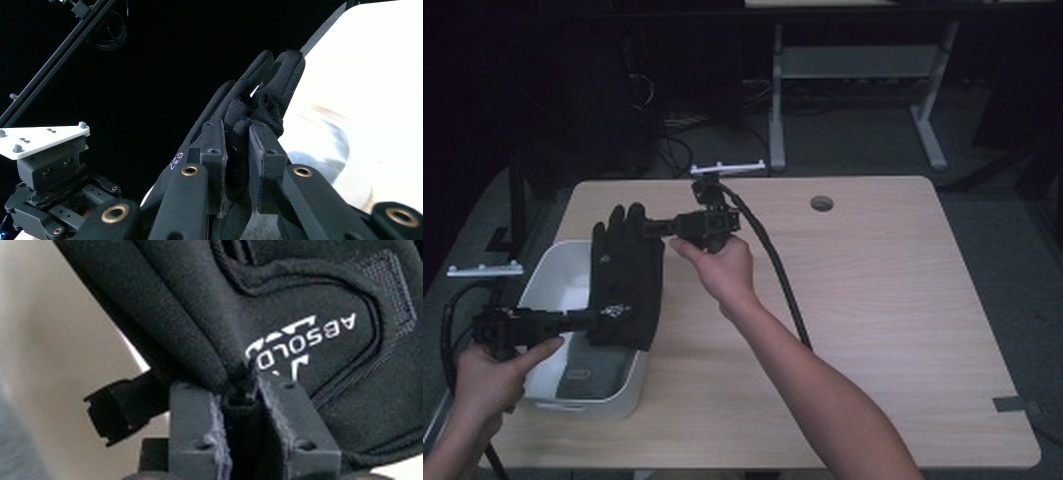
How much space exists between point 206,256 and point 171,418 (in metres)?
0.035

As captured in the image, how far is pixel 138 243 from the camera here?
93 millimetres

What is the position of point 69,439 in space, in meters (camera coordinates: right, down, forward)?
(-0.066, 0.037, 0.221)

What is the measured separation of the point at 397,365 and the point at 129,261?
85 millimetres

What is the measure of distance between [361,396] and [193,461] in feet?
0.230

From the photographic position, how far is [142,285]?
93mm

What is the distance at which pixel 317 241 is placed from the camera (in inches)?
4.94

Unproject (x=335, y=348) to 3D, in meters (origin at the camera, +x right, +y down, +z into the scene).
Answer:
(0.031, -0.003, 0.124)

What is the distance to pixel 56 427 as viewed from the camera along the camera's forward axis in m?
0.220

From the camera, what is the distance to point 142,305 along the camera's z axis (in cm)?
9.3

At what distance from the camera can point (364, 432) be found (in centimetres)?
13.2

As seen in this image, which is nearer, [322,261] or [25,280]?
[322,261]

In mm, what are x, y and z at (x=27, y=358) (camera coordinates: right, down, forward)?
(-88, 0, 226)

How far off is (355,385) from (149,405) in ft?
0.186

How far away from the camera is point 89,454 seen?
0.222 metres

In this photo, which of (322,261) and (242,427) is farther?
(322,261)

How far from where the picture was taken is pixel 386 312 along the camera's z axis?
0.135 metres

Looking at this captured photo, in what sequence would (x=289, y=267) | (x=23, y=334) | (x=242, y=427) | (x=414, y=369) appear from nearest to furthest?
(x=242, y=427) → (x=289, y=267) → (x=414, y=369) → (x=23, y=334)

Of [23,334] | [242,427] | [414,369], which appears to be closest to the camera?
[242,427]

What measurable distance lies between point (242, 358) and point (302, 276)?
0.032 m

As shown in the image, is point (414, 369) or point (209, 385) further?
point (414, 369)

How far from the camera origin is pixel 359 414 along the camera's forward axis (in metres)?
0.130

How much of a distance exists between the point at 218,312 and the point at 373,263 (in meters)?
0.059
